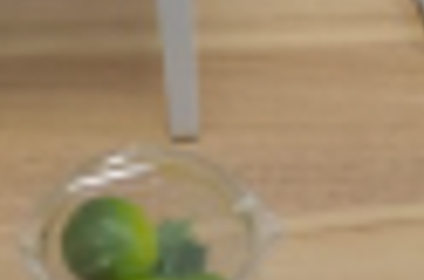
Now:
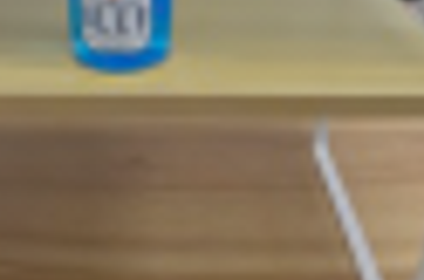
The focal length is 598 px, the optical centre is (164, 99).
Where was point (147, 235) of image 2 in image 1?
out of view
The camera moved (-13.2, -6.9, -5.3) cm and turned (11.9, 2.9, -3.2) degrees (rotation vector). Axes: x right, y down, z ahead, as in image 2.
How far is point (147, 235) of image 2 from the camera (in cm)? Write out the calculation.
In image 1: out of view, so can't triangulate
Depth by eye: about 37.6 cm
